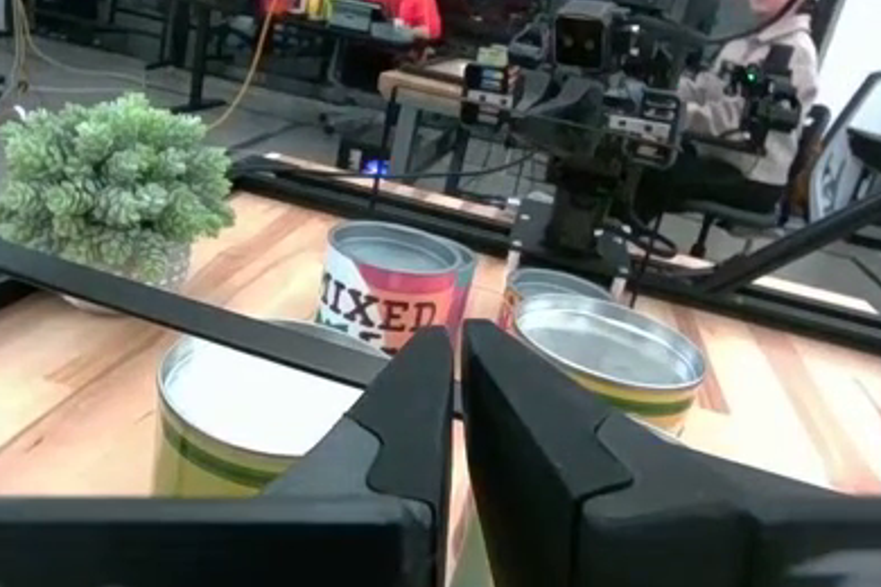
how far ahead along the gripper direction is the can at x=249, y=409 58 mm.
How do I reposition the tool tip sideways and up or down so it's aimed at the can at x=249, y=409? Left by 44 mm, down by 49 mm.
